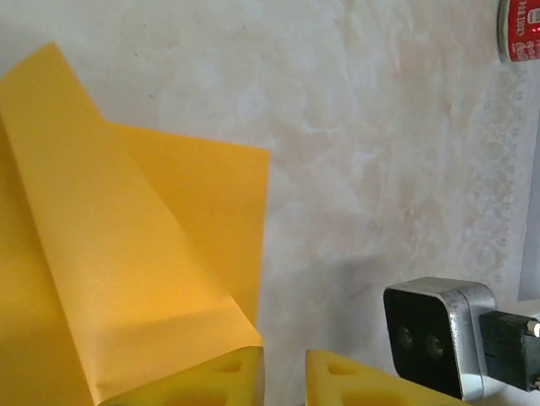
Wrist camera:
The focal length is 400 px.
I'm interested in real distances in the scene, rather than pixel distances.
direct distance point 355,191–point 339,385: 12.1 cm.
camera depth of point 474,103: 31.5 cm.
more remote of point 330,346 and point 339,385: Point 330,346.
